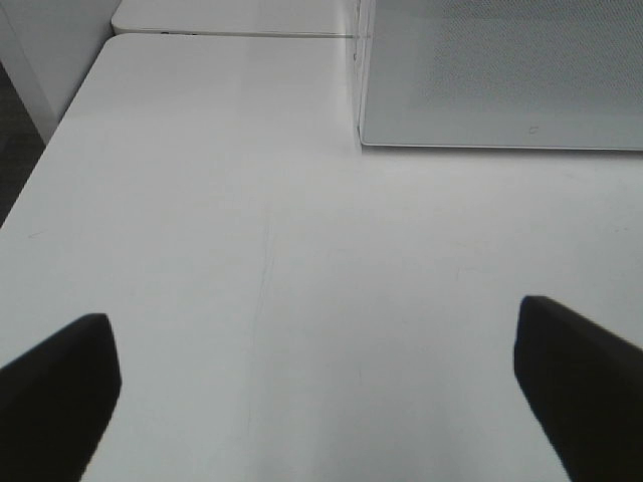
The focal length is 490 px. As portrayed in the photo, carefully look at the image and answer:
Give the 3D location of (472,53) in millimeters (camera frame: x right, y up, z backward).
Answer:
(137, 149, -449)

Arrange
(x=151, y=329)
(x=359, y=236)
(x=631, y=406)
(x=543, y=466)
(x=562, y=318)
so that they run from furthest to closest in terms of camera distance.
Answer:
1. (x=359, y=236)
2. (x=151, y=329)
3. (x=543, y=466)
4. (x=562, y=318)
5. (x=631, y=406)

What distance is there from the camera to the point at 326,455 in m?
0.344

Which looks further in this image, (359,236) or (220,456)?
(359,236)

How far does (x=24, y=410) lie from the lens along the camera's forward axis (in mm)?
86

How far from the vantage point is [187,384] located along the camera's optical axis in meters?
0.376

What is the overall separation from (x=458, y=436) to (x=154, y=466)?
0.692ft

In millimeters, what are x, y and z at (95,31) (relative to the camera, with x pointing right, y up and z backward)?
(-296, 248, -663)

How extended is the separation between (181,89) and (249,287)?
1.007 ft

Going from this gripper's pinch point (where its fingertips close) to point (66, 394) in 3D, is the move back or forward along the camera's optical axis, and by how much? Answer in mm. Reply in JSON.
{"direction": "back", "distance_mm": 22}

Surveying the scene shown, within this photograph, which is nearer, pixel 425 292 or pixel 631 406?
pixel 631 406

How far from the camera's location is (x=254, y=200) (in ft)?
1.630

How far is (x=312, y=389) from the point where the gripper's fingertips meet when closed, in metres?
0.271

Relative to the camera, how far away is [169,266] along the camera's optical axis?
1.460 ft

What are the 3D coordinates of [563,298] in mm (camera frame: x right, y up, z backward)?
(206, -68, -424)

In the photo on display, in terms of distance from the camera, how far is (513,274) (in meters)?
0.440

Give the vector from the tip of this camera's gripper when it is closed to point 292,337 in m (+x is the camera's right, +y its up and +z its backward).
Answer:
(-0.022, -0.064, -0.279)

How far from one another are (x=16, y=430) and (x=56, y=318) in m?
0.370

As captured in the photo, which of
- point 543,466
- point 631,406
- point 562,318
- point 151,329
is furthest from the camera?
point 151,329

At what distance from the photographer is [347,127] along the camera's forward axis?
57.0cm

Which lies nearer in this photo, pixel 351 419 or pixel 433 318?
pixel 351 419

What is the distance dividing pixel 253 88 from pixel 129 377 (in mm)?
373

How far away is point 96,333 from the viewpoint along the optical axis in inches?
4.36

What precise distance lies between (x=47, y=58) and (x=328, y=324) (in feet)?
1.412

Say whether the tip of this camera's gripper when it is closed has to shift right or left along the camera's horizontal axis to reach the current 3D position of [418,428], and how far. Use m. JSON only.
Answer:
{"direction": "right", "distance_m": 0.070}

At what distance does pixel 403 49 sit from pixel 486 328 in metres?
0.251

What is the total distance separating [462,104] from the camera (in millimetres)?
492
